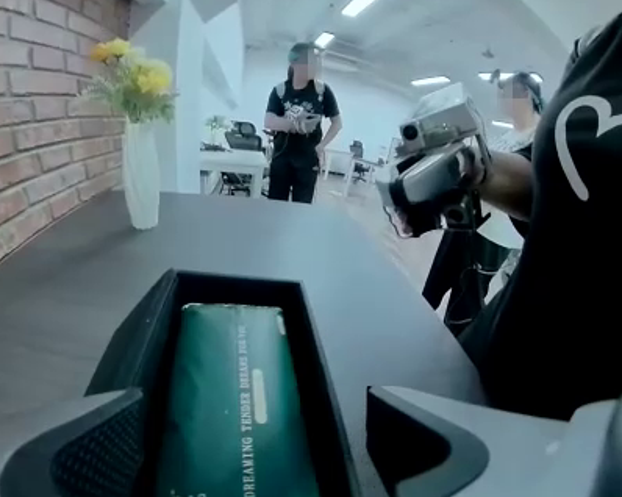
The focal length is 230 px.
How far is pixel (x=413, y=171) located from pixel (x=260, y=371)? (Unit: cm) Reply in plain English. Estimated: 20.3 centimeters.
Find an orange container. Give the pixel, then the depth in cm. This photo doesn't show any orange container.
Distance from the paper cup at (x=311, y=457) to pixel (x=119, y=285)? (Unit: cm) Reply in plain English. I don't see the paper cup anywhere in the frame.
Pick the nearer of pixel (x=61, y=172) and pixel (x=138, y=346). Reply in plain English. That's pixel (x=138, y=346).
